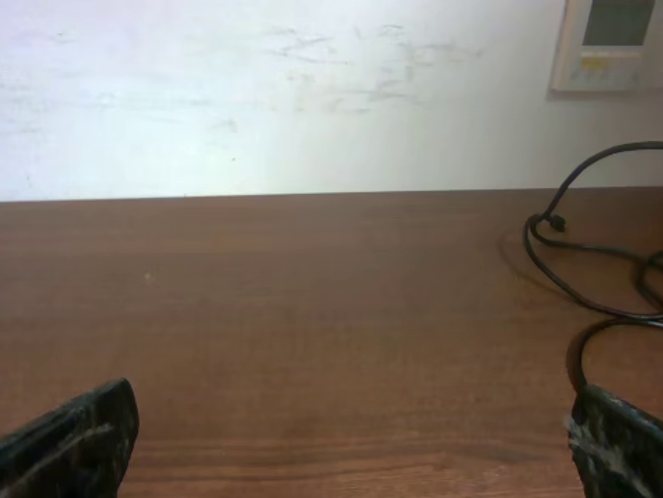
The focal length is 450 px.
Compute the depth of the spot at (x=579, y=201) in camera coordinates. Answer in centimetres.
Answer: 60 centimeters
What depth does the camera see the small white panel at (x=625, y=40) at, in centimetres?
Answer: 53 centimeters
Where along the depth axis is the spot at (x=532, y=256), counting from the camera, in centimetres?
Answer: 44 centimeters
